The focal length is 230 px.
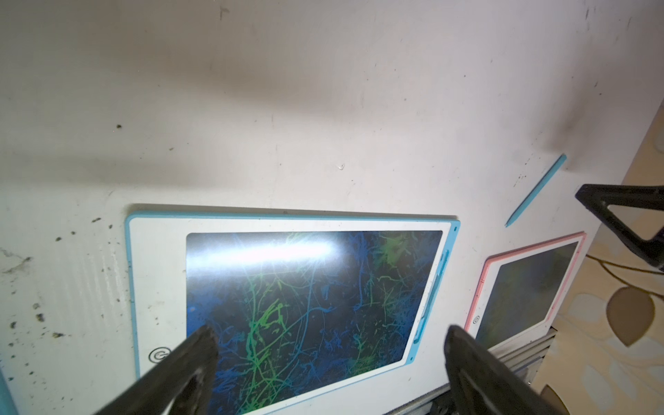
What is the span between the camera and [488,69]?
21.0cm

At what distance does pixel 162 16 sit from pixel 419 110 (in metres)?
0.175

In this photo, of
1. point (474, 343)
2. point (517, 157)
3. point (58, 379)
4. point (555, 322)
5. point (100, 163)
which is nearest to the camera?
point (474, 343)

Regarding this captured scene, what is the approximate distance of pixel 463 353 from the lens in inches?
3.18

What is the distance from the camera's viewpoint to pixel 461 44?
0.625 ft

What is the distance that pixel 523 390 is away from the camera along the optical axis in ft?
0.204

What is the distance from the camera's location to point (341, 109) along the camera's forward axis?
0.541 ft

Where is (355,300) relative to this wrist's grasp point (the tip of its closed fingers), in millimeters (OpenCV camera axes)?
(24, 36, 132)

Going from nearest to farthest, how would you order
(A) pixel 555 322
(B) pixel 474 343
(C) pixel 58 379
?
1. (B) pixel 474 343
2. (C) pixel 58 379
3. (A) pixel 555 322

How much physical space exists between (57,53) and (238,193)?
0.096 metres

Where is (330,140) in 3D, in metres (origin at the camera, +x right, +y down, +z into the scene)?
(0.000, -0.045, 0.168)

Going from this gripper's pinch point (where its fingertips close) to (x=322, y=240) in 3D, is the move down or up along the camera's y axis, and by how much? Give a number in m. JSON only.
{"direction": "up", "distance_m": 0.025}

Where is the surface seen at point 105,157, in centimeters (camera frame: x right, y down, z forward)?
(-11.6, -2.4, 12.0)

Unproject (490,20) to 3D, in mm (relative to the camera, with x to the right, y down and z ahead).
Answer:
(135, -147, 195)

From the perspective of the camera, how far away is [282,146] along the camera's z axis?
0.155m

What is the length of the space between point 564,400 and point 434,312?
1.873ft

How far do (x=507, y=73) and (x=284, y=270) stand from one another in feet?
0.879

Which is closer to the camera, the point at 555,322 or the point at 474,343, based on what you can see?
the point at 474,343

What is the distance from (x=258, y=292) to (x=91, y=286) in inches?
3.81

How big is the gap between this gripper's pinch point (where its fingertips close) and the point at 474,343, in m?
0.053

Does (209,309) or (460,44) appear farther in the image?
(460,44)

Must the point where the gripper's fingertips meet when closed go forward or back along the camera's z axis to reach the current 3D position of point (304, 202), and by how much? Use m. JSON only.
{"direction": "forward", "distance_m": 0.080}

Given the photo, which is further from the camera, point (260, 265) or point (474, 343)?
point (260, 265)

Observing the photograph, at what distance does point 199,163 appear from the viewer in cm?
13.8

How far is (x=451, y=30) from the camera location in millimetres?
182

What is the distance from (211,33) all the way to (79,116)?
7.4cm

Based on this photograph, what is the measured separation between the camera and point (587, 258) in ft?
1.694
